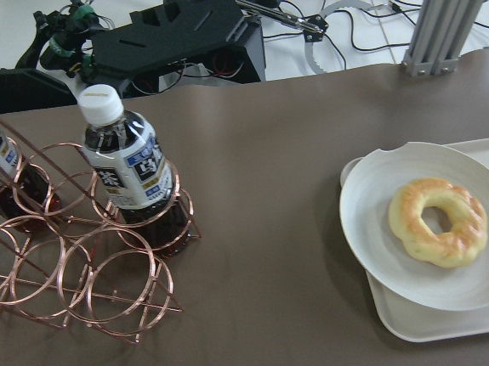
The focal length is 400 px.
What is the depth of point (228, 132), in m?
0.544
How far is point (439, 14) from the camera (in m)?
0.495
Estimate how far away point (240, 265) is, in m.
0.457
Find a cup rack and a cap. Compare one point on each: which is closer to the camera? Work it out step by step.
Cup rack: pixel (86, 269), depth: about 46.8 cm
Cap: pixel (99, 101), depth: about 31.7 cm
Compare the depths: 31.7 < 46.8
Closer: cap
